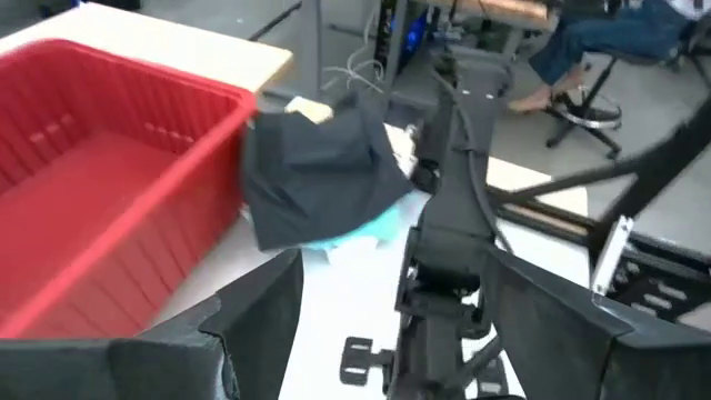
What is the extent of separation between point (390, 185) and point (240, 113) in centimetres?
27.3

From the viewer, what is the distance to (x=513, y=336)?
0.088 metres

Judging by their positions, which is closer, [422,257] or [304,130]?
[422,257]

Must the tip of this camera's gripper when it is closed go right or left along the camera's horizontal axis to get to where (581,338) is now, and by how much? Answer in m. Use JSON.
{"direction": "right", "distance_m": 0.030}

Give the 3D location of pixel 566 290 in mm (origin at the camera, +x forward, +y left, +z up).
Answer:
(75, -44, -18)

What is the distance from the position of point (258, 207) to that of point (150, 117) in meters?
0.329

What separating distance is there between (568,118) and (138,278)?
282.2 centimetres

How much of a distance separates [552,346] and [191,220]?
0.554 metres

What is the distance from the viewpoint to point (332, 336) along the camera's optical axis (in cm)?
57.5

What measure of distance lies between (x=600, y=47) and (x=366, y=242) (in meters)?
2.198

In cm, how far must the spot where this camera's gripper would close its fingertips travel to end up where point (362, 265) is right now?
56.9

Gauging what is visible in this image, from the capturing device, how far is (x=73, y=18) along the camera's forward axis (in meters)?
1.159

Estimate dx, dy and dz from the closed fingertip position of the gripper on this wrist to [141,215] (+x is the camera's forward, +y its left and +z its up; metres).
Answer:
(0.316, 0.269, 0.005)

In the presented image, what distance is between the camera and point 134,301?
491mm

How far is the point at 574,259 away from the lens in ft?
2.332

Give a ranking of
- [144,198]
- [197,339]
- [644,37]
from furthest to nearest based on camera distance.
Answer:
1. [644,37]
2. [144,198]
3. [197,339]

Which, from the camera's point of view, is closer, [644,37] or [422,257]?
[422,257]

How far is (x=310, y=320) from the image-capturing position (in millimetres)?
591

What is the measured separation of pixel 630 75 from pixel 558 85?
152.8 centimetres

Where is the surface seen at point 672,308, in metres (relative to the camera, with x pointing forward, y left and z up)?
(0.737, -0.650, -0.218)

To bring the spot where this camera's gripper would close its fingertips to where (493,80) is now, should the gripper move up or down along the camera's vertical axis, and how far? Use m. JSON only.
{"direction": "up", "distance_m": 0.147}

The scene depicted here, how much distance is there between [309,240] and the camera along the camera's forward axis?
60.4 centimetres

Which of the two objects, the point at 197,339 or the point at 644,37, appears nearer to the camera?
the point at 197,339

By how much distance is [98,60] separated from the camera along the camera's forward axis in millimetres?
646

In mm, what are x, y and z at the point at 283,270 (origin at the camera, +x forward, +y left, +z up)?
(88, 18, -16)

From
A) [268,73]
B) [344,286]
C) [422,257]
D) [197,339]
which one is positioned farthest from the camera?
[268,73]

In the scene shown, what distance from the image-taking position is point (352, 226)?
611 millimetres
